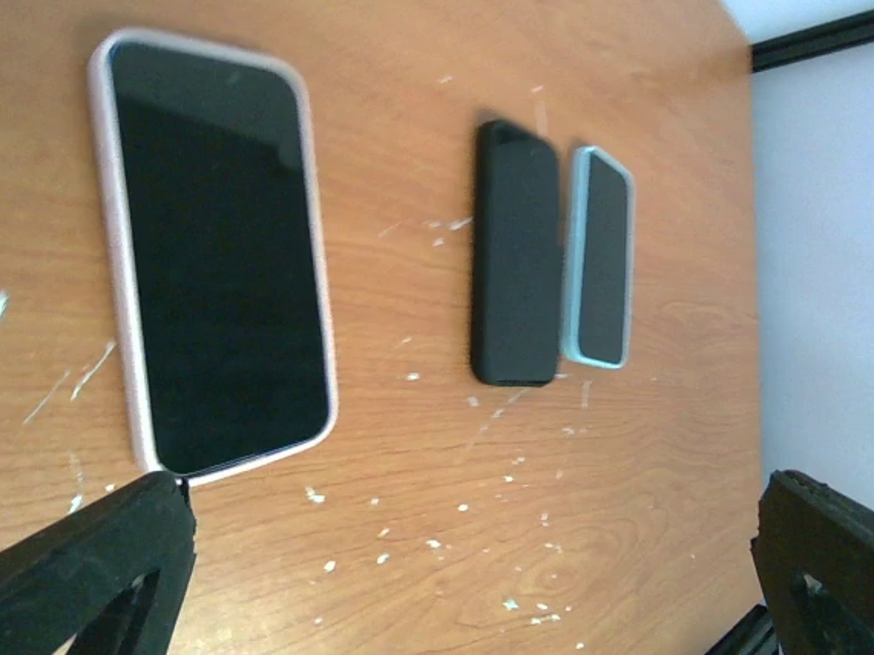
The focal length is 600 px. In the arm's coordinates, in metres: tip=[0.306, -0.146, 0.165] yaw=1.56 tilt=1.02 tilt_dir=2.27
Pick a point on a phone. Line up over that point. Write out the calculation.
Phone: pixel (201, 121)
Where the gripper would land: (111, 446)
Error right in the image ≈ 0.015 m
Error up in the image ≈ 0.110 m
Image right, in the arm's axes = (cos(yaw), sin(yaw)) = (cos(1.56), sin(1.56)) = (0.011, 1.000)
Image up, in the arm's axes = (-sin(yaw), cos(yaw)) = (-1.000, 0.011)
Move = error right × image right + error up × image up = 0.015 × (0.011, 1.000) + 0.110 × (-1.000, 0.011) = (-0.110, 0.016) m
New position = tip + move = (0.306, -0.146) + (-0.110, 0.016) = (0.196, -0.130) m
Length of the move = √((-0.110)² + 0.016²) = 0.111 m
Lined up to begin with (within 0.02 m)? 0.111 ≥ 0.02, so no
